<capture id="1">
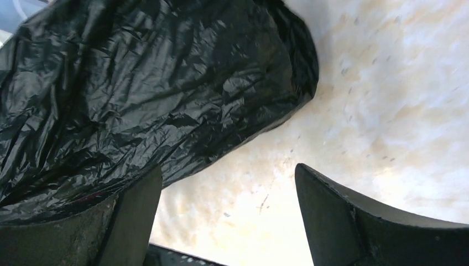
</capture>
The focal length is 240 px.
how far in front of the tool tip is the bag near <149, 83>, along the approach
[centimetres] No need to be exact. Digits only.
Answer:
7
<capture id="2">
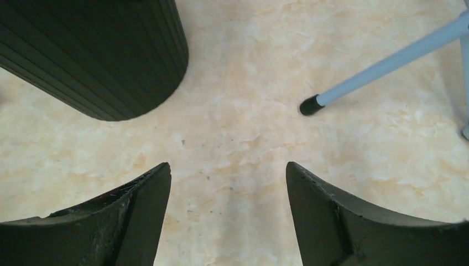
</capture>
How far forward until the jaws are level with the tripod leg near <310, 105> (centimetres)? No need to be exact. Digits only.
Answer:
12
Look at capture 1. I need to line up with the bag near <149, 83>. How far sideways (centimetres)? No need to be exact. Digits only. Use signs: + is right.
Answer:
-6
